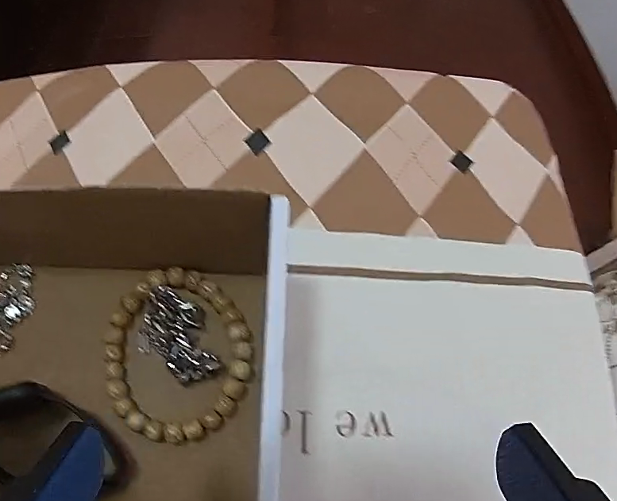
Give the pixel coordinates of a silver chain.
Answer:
(175, 332)

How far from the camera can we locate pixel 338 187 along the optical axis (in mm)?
265

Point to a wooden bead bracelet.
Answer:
(121,375)

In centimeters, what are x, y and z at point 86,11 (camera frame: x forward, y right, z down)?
(96.8, -51.3, -57.1)

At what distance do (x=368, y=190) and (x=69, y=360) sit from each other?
0.178m

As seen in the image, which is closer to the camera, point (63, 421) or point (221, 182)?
point (63, 421)

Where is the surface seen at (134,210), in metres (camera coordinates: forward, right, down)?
(0.186, -0.069, -0.016)

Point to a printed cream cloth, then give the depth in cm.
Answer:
(445, 337), 23.4 cm

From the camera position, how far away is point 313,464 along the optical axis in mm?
202

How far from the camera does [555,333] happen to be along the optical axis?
0.241 meters

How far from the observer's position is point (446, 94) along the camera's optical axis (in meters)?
0.307

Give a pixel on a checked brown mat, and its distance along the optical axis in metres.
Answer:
[223, 122], 0.278 metres

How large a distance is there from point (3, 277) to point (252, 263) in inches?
5.30

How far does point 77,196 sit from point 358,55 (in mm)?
885

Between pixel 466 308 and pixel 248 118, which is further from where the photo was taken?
pixel 248 118

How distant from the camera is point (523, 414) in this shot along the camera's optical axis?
22.0 cm

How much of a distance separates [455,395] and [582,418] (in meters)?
0.078

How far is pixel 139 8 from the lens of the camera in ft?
3.211

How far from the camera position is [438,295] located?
24.3cm

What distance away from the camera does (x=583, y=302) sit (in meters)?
0.251

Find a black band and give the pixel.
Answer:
(16, 401)

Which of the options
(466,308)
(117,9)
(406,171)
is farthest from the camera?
(117,9)
